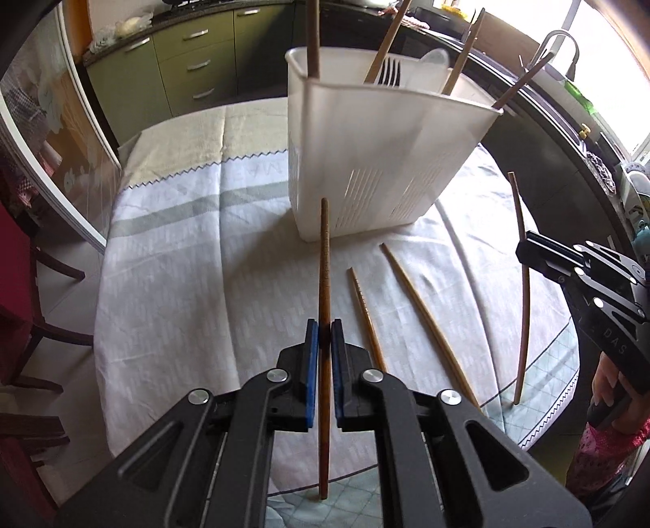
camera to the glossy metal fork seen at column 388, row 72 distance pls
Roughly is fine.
Measured from the camera, the glossy metal fork seen at column 388, row 72 is 0.13 m away.
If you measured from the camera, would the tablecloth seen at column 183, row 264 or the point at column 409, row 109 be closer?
Out of the tablecloth seen at column 183, row 264 and the point at column 409, row 109, closest to the camera is the point at column 409, row 109.
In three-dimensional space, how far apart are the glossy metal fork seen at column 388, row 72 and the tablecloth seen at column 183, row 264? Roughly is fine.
Measured point to point, the glossy metal fork seen at column 388, row 72 and the tablecloth seen at column 183, row 264 are 0.24 m apart.
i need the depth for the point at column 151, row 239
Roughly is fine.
Along the camera's viewing axis, the point at column 151, row 239 is 0.22 m out.
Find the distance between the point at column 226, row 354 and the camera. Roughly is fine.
In camera coordinates, the point at column 226, row 354 has a depth of 0.19 m.
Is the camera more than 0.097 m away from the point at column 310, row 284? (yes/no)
Yes.
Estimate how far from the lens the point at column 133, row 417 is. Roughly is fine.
In camera coordinates, the point at column 133, row 417 has a depth of 0.15 m.
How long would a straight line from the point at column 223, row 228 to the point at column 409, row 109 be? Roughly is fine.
The distance separating the point at column 223, row 228 and the point at column 409, row 109 is roughly 0.20 m.
